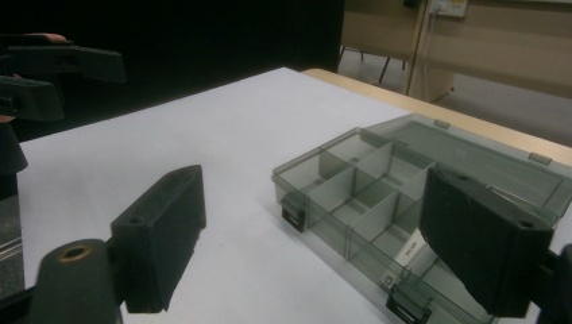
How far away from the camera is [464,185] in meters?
0.07

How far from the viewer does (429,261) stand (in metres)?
0.22

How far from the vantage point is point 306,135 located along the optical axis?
16.16 inches

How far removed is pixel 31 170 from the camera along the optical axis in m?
0.36

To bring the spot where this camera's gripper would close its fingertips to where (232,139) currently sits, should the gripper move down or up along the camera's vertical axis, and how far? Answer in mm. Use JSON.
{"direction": "up", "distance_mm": 37}

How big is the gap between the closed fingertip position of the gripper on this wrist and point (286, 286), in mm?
144

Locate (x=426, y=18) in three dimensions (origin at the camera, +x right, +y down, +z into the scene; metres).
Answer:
(0.716, -0.726, 1.474)

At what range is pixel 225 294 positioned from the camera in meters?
0.22

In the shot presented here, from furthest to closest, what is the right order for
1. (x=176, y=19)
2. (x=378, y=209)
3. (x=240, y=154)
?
1. (x=176, y=19)
2. (x=240, y=154)
3. (x=378, y=209)

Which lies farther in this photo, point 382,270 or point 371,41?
point 371,41

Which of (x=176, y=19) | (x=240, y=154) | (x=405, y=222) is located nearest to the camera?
(x=405, y=222)

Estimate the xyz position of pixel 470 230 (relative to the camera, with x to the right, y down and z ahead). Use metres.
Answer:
(0.042, 0.016, 0.066)

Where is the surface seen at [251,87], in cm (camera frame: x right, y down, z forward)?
(-6.4, -14.2, 55.9)

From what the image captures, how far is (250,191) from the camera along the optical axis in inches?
12.55

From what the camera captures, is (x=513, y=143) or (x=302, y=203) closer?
(x=302, y=203)

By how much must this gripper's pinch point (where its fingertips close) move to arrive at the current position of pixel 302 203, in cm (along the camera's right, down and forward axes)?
(0.6, 2.9, 13.8)

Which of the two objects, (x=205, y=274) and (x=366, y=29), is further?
(x=366, y=29)

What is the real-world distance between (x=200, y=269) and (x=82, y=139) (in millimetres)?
307

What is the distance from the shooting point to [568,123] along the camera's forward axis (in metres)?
1.63

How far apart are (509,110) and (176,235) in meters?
2.23

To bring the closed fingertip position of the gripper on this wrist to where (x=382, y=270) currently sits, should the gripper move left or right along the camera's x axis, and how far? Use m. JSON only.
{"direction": "right", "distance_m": 0.059}

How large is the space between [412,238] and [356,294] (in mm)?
59

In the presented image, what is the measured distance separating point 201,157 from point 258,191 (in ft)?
0.34

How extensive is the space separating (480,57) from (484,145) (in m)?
1.27

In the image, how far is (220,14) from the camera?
3.054 ft

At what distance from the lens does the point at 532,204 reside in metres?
0.28

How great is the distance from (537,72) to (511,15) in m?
0.26
